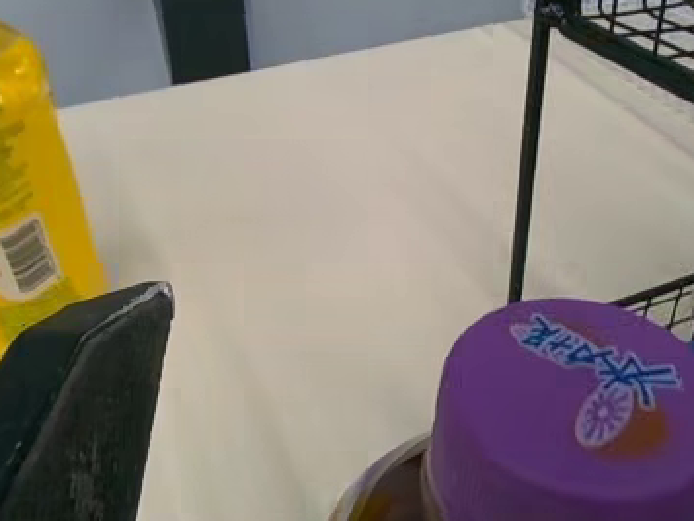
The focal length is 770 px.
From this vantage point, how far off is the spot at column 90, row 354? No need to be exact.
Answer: 74 millimetres
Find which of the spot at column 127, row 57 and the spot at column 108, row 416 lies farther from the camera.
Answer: the spot at column 127, row 57
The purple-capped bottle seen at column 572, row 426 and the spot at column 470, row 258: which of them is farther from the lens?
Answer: the spot at column 470, row 258
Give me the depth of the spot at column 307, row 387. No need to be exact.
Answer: 290 millimetres
